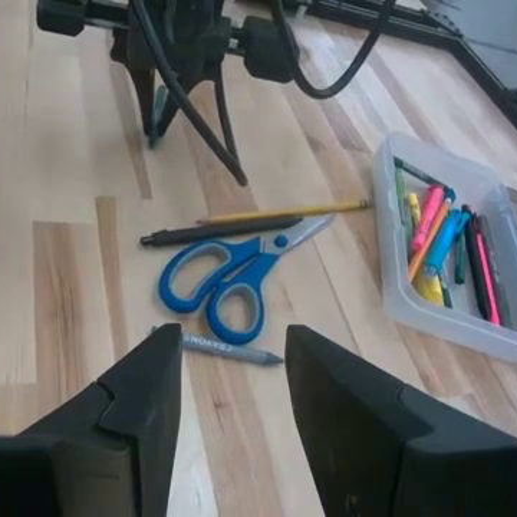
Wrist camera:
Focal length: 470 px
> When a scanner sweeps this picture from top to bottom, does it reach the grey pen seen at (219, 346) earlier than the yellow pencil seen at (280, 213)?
No
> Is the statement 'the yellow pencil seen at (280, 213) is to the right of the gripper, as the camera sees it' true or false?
True
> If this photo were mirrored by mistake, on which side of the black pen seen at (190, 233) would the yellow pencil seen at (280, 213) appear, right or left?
Left
